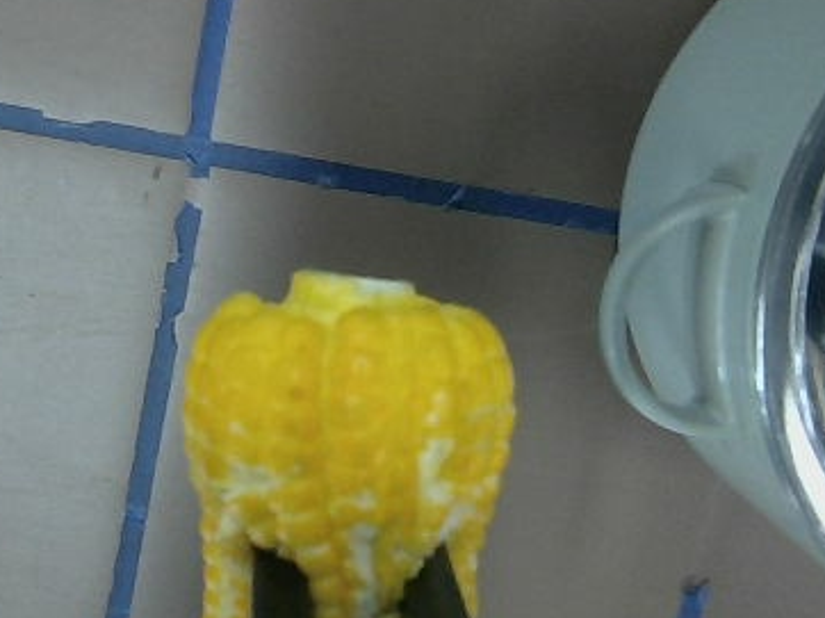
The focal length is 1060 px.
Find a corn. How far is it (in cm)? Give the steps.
Pixel: (352, 413)
Edge pixels: (202, 503), (482, 541)
Span in pixels = √((482 - 202)² + (541 - 503)²) = 283 px
Physical span ≈ 4.0 cm
Distance = focal length · physical span / span in pixels = 1060 · 4.0 / 283 = 15.0 cm
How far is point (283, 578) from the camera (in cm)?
14.3
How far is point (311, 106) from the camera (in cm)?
41.0
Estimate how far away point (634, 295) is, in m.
0.329
